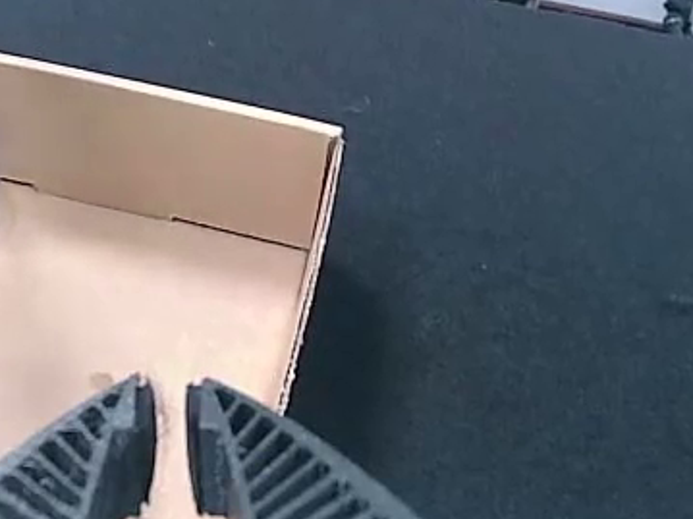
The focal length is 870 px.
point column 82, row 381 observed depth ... 10 in
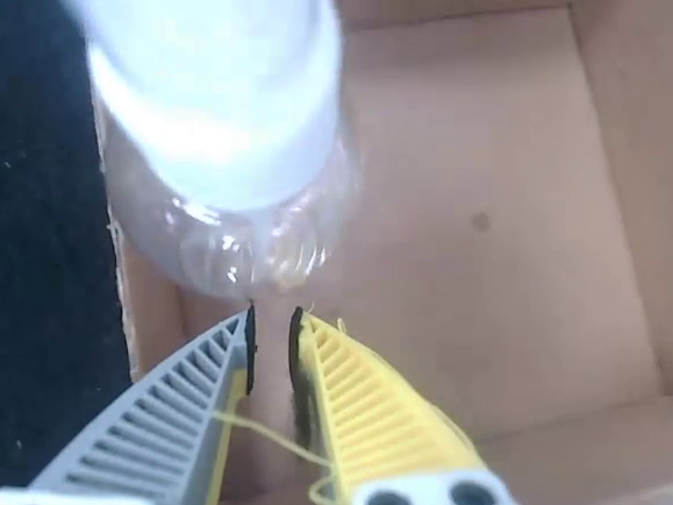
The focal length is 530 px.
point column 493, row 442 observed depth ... 7 in
